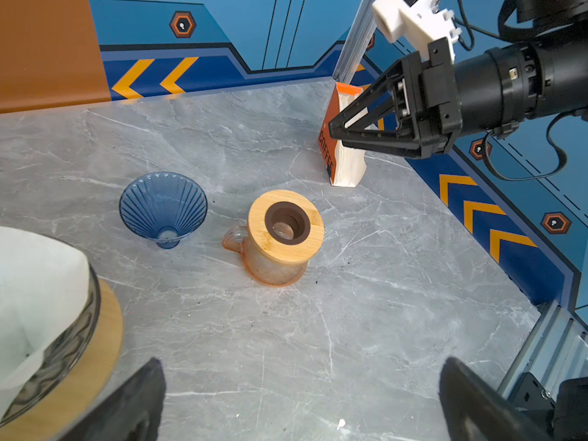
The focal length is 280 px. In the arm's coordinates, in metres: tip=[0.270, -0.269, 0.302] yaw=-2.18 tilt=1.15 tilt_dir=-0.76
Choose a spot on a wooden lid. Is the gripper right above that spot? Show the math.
Wooden lid: pixel (282, 206)
Going straight down, the gripper lands at: (215, 427)
Offset right in the image ≈ 0.036 m
Offset up in the image ≈ 0.216 m
Image right, in the arm's axes = (cos(yaw), sin(yaw)) = (cos(-2.18), sin(-2.18)) = (-0.572, -0.820)
Image up, in the arm's axes = (-sin(yaw), cos(yaw)) = (0.820, -0.572)
Move = offset right × image right + offset up × image up = 0.036 × (-0.572, -0.820) + 0.216 × (0.820, -0.572) = (0.157, -0.153) m
New position = tip + move = (0.270, -0.269) + (0.157, -0.153) = (0.427, -0.422) m
Distance to move = √(0.157² + (-0.153)²) = 0.219 m
Lined up (within 0.02 m)? 0.219 ≥ 0.02, so no
